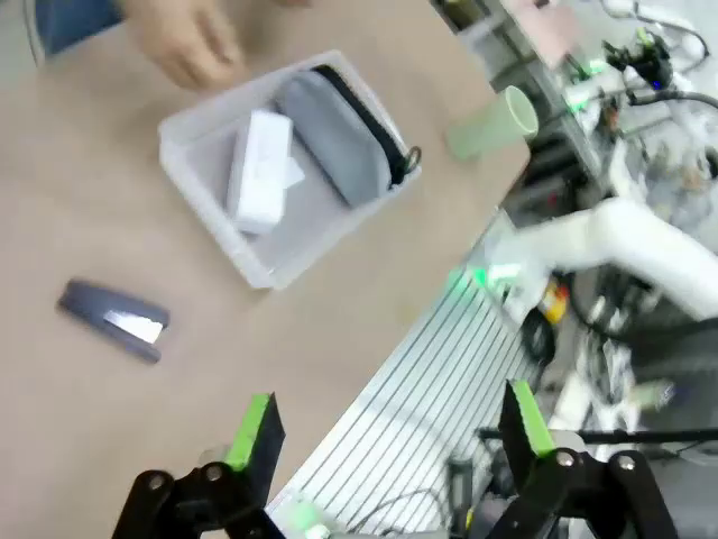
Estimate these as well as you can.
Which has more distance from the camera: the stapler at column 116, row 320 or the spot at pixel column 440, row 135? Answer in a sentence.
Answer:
Ranking the spot at pixel column 440, row 135 and the stapler at column 116, row 320 by depth, the farther comes out as the spot at pixel column 440, row 135.
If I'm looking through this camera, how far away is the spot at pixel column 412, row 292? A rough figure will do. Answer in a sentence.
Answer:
The spot at pixel column 412, row 292 has a depth from the camera of 608 mm.
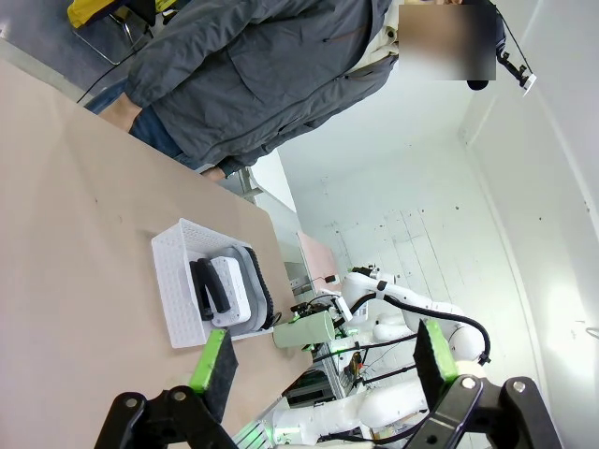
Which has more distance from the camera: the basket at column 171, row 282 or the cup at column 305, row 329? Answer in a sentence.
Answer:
Ranking the cup at column 305, row 329 and the basket at column 171, row 282 by depth, the farther comes out as the cup.
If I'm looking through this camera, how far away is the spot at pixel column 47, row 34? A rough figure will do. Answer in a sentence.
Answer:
The spot at pixel column 47, row 34 has a depth from the camera of 1253 mm.
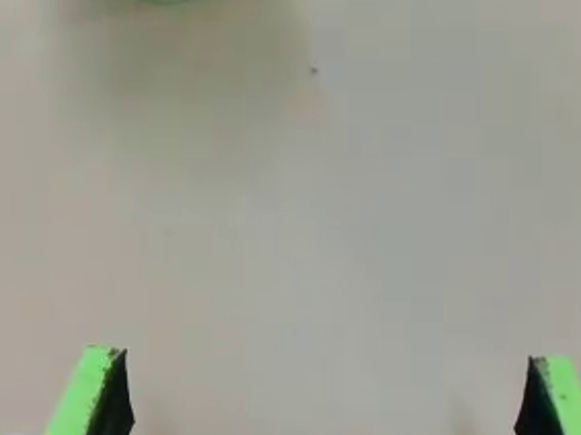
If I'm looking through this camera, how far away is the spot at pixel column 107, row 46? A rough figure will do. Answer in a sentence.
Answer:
The spot at pixel column 107, row 46 has a depth from the camera of 277 mm.
